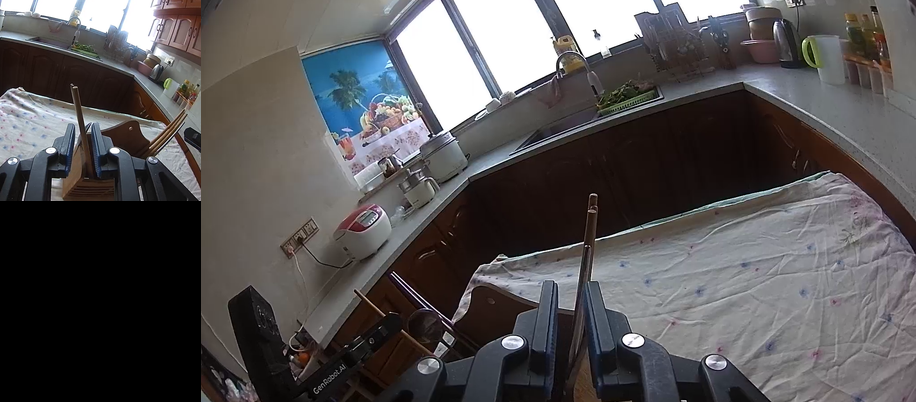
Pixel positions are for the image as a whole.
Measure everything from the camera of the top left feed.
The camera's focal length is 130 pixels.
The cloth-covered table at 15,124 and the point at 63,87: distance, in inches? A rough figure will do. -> 38 in
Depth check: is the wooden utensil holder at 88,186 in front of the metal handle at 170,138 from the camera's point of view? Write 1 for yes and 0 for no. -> 1
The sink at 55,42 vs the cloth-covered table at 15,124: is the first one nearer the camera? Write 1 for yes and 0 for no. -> 0
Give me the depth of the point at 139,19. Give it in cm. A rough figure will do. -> 161 cm
